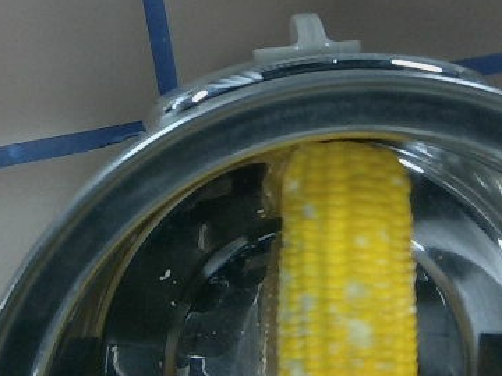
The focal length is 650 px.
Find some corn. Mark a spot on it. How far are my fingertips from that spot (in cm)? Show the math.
Where the fingertips would meet: at (283, 353), depth ≈ 16.0 cm
Corn: at (346, 318), depth ≈ 23.5 cm
Ahead = object depth - fingertip depth = 23.5 - 16.0 = 7.5 cm
Right of the fingertips ≈ 2.8 cm
Down from the fingertips ≈ 1.4 cm
Distance = sqrt(ahead^2 + right^2 + down^2) = sqrt(7.5^2 + 2.8^2 + 1.4^2) = 8.1 cm
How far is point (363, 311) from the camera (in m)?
0.235
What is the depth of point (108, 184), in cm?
19.0
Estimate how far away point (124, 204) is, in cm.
19.3
